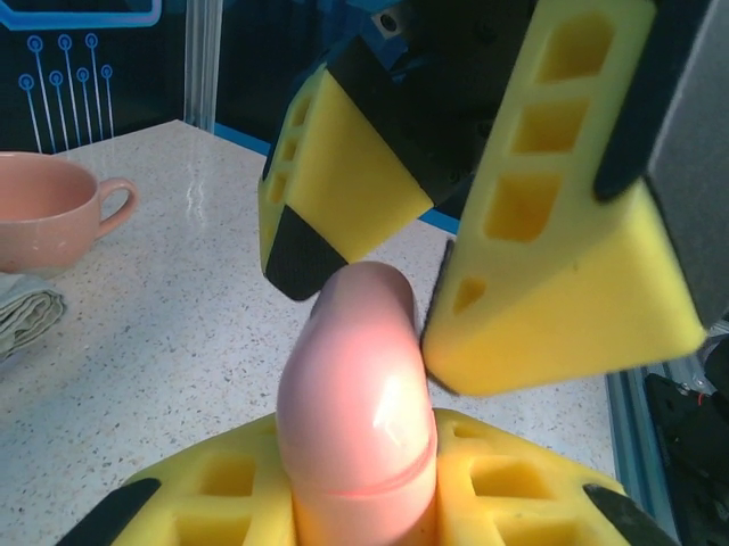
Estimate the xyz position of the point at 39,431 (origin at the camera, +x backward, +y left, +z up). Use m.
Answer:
(-0.283, 0.210, -0.103)

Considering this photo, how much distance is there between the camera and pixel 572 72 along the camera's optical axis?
0.067m

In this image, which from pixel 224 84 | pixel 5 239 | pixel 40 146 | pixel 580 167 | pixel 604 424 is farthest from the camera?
pixel 224 84

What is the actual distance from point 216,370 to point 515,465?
32.6 centimetres

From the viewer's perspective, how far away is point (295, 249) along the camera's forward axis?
0.124 m

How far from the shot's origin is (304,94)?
0.129 metres

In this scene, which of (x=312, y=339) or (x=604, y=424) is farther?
(x=604, y=424)

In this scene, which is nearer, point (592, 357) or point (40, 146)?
point (592, 357)

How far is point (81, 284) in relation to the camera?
0.391 metres

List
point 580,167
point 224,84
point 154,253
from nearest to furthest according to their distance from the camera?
point 580,167 → point 154,253 → point 224,84

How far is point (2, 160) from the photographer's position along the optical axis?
382mm

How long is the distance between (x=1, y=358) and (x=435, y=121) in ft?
1.074

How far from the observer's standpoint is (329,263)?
13.2 cm

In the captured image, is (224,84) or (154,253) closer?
(154,253)

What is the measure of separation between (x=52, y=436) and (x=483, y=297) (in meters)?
0.326

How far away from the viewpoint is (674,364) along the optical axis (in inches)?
20.36

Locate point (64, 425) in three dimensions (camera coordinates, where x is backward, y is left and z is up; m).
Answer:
(-0.290, 0.198, -0.102)

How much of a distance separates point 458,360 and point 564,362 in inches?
0.63

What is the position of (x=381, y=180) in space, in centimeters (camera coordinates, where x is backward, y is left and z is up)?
(-13.8, -0.5, 2.9)

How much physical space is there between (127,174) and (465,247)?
594mm

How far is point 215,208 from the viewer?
0.544m

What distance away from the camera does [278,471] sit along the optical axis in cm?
6.4

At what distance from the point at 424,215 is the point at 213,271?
0.355 metres
